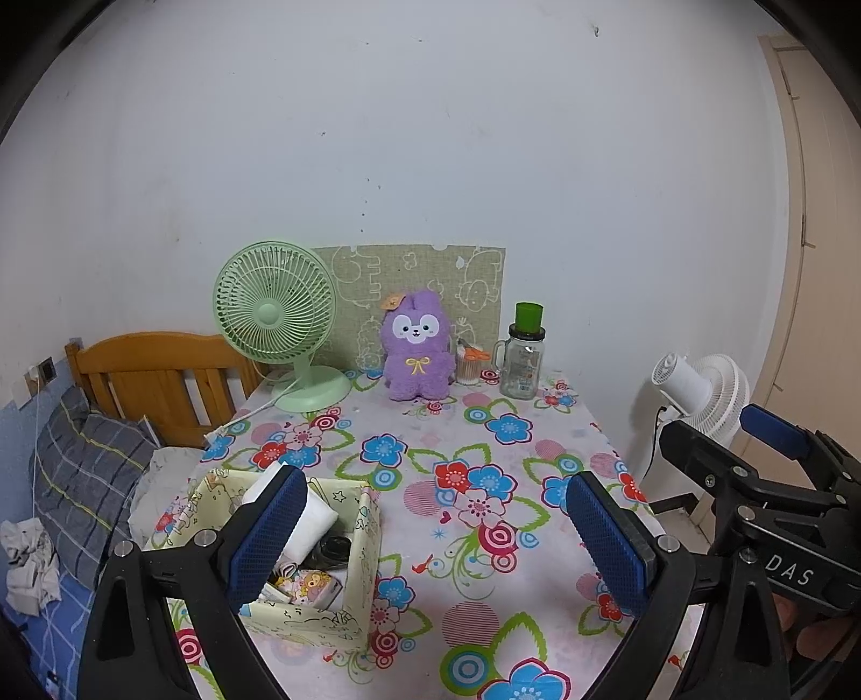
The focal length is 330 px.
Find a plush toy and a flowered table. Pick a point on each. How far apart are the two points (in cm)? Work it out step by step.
Plush toy: at (417, 348), depth: about 62.9 cm
Flowered table: at (485, 539), depth: about 36.0 cm
Gap in the image plane: about 26.5 cm
Depth gap = 62.9 - 36.0 = 26.9 cm
Distance = sqrt(gap in the image plane^2 + depth gap^2) = sqrt(26.5^2 + 26.9^2) = 37.8 cm
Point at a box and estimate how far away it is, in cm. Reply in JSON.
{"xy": [355, 620], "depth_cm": 20.1}
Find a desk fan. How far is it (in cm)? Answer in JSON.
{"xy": [280, 323], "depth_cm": 48.2}
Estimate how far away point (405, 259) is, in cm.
66.7
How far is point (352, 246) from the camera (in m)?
0.649
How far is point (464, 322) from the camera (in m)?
0.734
